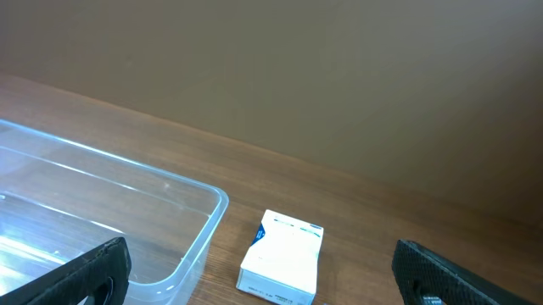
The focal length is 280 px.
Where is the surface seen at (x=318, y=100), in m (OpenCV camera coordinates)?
(0.103, -0.107, 0.574)

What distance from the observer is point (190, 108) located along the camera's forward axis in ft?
2.098

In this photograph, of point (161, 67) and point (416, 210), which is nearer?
point (416, 210)

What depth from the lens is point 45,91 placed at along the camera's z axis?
2.155 feet

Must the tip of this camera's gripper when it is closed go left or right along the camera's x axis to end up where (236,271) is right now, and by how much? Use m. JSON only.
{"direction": "left", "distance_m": 0.037}

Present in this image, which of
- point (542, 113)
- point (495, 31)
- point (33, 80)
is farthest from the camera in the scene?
point (33, 80)

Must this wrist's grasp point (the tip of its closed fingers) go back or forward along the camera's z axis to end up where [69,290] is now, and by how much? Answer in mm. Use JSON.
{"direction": "back", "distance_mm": 29}

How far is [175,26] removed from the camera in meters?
0.572

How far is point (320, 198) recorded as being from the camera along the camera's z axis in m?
0.500

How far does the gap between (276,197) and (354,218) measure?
138mm

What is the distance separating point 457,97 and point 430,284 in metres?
0.560

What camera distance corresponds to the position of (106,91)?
26.21 inches

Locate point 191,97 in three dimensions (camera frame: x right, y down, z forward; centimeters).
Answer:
(-17.7, -12.4, 62.7)

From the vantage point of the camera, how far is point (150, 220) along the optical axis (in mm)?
354

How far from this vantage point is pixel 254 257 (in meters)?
0.291

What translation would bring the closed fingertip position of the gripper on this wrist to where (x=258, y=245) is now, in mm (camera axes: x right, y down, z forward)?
(-12, 70, 213)

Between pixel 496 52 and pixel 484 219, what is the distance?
337 mm

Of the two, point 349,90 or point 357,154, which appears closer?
point 349,90

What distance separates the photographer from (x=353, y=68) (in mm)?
536

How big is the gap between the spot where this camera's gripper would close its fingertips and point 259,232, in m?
0.239

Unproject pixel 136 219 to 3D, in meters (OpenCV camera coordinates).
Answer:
(-0.170, 0.086, 0.350)

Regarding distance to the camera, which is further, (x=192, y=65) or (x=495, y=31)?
(x=192, y=65)

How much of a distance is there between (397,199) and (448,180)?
5.10 inches

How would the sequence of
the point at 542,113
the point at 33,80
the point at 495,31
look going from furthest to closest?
the point at 33,80, the point at 542,113, the point at 495,31

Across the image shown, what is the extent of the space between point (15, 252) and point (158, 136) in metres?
0.329

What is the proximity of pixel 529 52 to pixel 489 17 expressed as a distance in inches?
3.68

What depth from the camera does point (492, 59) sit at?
48.2cm
